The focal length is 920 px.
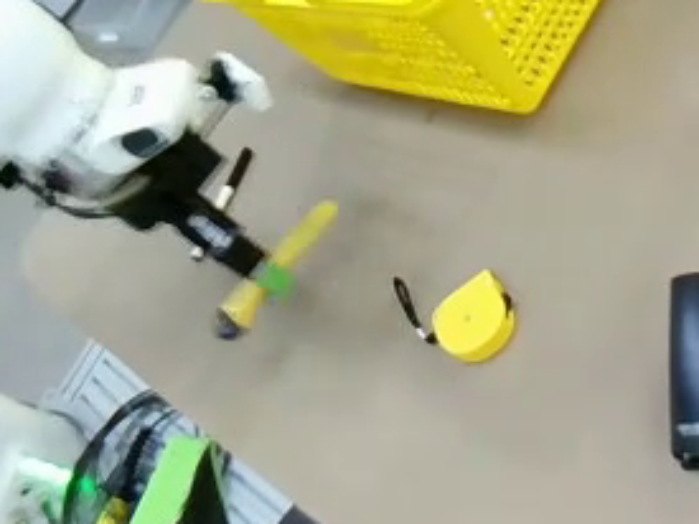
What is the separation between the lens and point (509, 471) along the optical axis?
0.617 m

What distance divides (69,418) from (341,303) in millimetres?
567

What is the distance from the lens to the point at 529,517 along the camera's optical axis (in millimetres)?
588

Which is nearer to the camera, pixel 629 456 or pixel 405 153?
pixel 629 456

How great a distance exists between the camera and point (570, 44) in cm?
75.3

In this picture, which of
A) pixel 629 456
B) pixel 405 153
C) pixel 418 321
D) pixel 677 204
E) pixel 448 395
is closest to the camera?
pixel 629 456

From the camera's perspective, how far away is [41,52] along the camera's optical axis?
576 mm

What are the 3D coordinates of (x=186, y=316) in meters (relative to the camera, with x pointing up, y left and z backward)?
(-0.057, 0.166, -0.927)

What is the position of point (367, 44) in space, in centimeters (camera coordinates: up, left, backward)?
(18.8, -1.4, -78.3)

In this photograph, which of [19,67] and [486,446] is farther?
[486,446]

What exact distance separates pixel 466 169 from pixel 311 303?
0.182 m

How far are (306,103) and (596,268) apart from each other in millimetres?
437

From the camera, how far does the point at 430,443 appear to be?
0.668m

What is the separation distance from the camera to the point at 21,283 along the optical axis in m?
3.210

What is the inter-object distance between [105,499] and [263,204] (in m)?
0.413

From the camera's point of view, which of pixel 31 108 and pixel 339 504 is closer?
pixel 31 108

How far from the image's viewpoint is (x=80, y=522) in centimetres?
106.6

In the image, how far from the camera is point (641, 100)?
2.299ft

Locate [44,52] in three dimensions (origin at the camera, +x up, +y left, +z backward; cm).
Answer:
(13.4, 20.5, -57.8)

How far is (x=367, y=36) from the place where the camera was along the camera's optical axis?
0.762 meters

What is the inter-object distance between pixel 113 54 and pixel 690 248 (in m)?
3.344

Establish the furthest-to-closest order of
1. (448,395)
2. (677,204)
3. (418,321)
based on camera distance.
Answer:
(418,321) → (448,395) → (677,204)

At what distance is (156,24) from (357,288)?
9.950 feet
